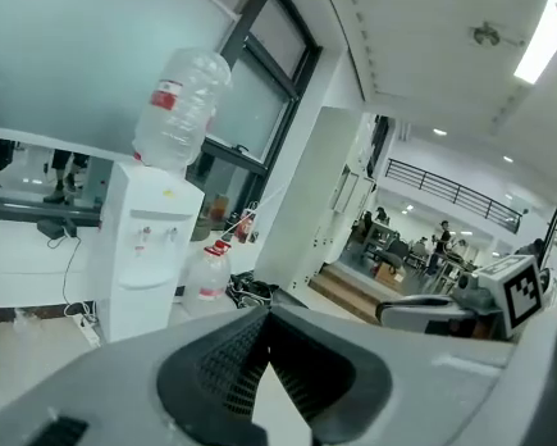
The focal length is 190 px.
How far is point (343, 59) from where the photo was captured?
5.552 ft

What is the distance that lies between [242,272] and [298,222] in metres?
0.691

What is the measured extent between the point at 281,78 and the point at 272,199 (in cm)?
115.5

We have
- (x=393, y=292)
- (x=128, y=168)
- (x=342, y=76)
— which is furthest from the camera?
(x=393, y=292)

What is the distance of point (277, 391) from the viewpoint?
0.990m

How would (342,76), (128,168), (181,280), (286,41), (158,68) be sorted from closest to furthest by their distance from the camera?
(128,168), (158,68), (181,280), (286,41), (342,76)

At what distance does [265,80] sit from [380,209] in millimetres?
6670

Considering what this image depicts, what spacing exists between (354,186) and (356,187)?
0.092ft

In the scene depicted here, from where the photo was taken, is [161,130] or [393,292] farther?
[393,292]

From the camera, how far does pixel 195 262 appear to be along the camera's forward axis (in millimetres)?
1143

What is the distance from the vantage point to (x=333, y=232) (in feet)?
7.163

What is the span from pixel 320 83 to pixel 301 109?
35.7 centimetres

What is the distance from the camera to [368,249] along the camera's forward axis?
361.9 cm

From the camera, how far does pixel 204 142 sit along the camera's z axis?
4.092 feet

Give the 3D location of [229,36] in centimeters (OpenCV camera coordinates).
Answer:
(-33.0, -130.7, 98.8)

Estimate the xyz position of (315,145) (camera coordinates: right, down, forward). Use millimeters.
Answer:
(356, -732, 1729)

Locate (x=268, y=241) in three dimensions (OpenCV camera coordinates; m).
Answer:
(-0.103, 0.188, 1.935)

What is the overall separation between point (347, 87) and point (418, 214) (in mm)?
6506

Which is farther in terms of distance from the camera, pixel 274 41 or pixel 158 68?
pixel 274 41

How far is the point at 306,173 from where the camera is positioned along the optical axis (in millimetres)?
1763

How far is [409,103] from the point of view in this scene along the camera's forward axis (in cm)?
237.1

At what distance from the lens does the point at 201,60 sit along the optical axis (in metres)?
0.508

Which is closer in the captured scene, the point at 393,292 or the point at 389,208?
the point at 393,292
